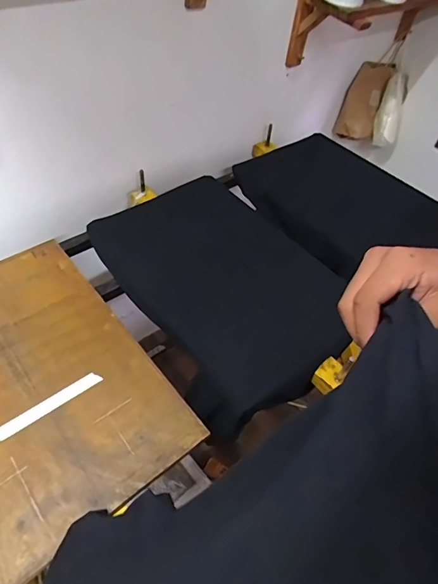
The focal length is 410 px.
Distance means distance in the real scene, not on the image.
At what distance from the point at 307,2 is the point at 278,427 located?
4.162 feet

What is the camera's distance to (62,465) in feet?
2.211

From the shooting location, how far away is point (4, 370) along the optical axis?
77.2 centimetres

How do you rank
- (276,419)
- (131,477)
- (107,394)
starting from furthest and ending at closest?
(276,419) > (107,394) > (131,477)

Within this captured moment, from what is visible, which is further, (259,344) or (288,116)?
(288,116)

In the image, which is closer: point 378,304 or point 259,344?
point 378,304

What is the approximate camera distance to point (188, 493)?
1.290m

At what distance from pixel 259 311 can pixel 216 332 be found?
10.9 cm

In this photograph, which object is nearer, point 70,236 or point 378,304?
point 378,304

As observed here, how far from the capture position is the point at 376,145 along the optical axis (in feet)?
5.233

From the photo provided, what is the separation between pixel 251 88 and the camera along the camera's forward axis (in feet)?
3.964

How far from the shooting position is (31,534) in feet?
2.008

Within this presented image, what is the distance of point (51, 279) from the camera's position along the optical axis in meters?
0.911

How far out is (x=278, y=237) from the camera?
1.116 metres

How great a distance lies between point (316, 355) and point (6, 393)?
609mm

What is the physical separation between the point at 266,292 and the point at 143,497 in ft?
1.549

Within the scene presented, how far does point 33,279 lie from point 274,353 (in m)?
0.554

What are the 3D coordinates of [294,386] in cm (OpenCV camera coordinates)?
(16.4, 20.4, 89.4)

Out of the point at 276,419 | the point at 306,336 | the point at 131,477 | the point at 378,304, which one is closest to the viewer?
the point at 378,304

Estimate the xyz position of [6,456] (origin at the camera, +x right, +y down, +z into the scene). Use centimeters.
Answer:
(-35.1, 27.1, 67.8)

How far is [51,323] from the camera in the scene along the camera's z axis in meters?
0.843

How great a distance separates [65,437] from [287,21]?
3.700 ft

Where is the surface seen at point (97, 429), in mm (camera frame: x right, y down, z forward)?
(-211, 238, 715)
